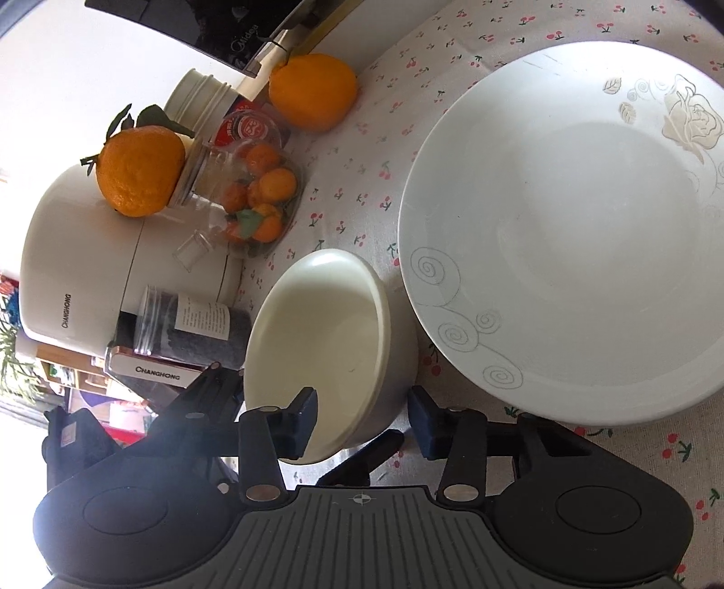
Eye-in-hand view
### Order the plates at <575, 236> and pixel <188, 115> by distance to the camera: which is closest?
the plates at <575, 236>

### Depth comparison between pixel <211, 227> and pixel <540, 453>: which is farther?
pixel <211, 227>

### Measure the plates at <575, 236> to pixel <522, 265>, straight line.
28 mm

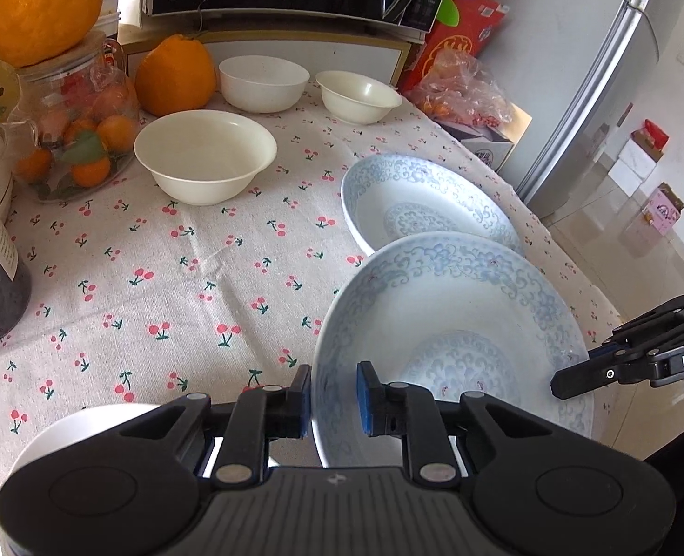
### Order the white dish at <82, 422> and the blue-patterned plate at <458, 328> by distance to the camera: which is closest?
the white dish

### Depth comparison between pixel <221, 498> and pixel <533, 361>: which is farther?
pixel <533, 361>

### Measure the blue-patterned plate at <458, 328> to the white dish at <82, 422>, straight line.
208 mm

